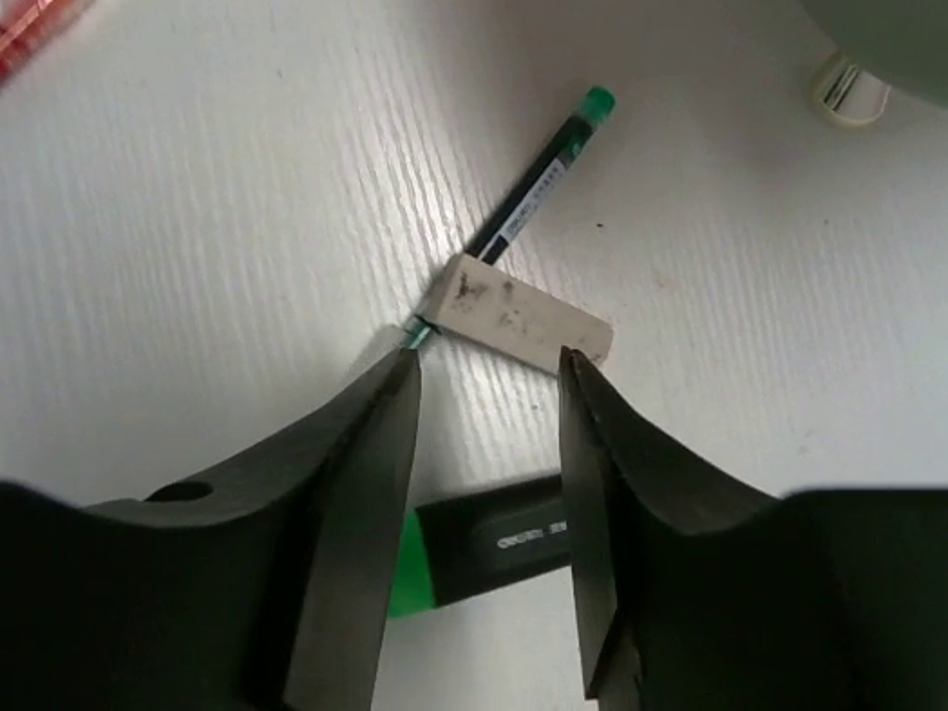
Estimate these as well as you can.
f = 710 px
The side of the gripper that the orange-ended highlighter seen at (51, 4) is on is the left.
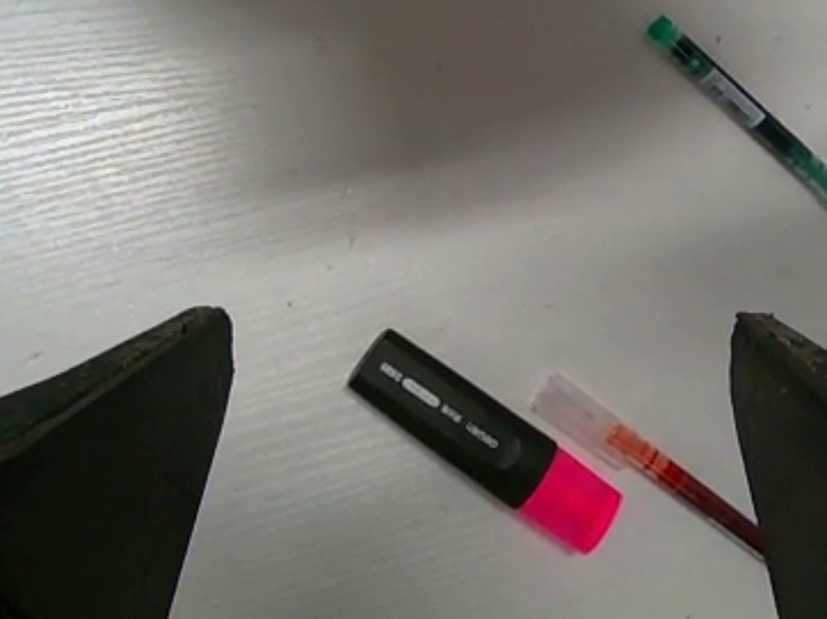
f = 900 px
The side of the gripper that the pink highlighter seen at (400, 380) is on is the left.
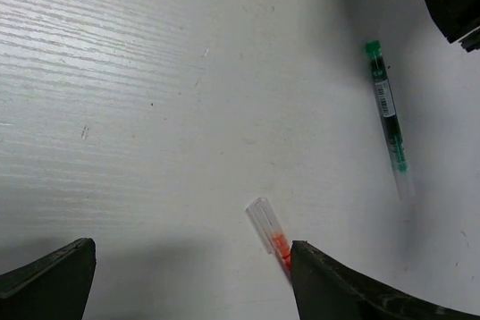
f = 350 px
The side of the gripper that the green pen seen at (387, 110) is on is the right.
